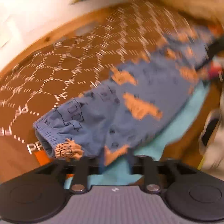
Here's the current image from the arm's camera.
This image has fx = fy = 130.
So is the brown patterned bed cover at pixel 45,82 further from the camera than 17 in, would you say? No
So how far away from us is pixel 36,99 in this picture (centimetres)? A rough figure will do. 27 cm
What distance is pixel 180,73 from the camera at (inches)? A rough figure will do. 11 in
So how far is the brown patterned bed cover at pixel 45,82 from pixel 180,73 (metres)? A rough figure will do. 0.36 m
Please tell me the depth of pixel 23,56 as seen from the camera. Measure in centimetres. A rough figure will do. 40 cm
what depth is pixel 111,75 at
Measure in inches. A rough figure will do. 13 in
